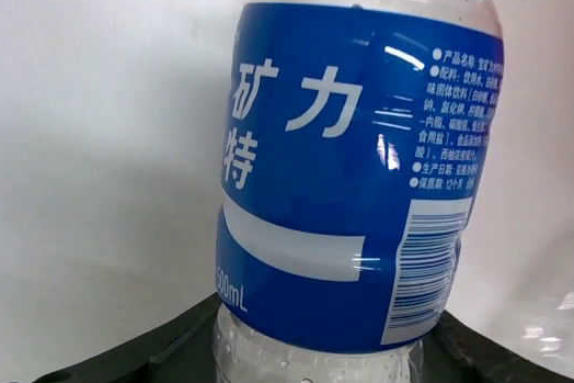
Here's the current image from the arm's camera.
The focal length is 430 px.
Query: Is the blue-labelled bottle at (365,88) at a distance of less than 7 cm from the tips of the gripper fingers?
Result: Nope.
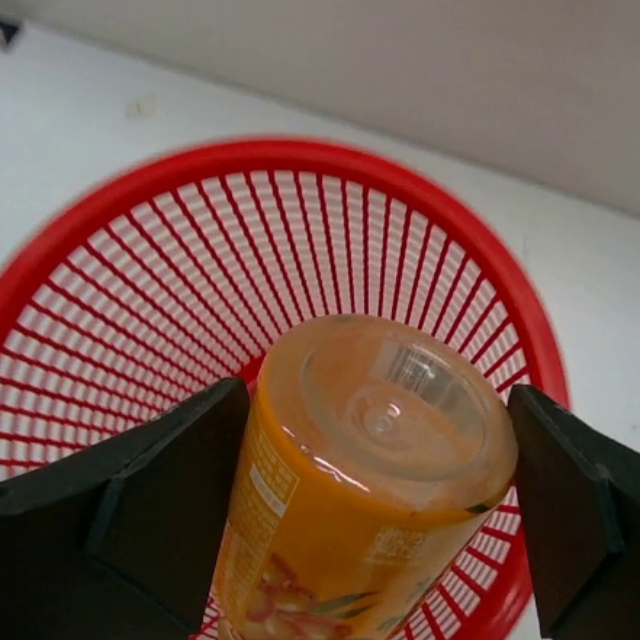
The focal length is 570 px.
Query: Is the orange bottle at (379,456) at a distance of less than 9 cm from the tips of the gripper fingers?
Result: Yep.
